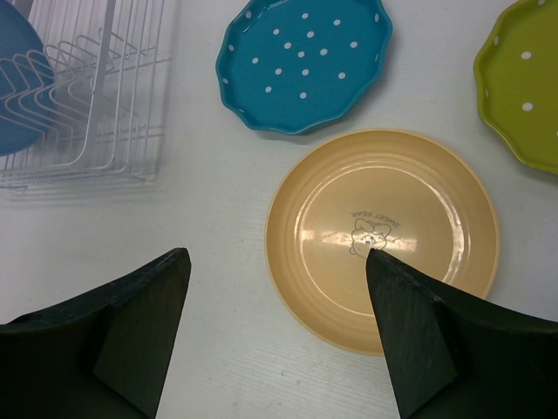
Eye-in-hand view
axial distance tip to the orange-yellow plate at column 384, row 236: 0.11 m
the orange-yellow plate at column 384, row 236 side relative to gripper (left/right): right
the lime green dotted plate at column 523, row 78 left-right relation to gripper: right
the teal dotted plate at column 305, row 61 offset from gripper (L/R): right by 0.03 m
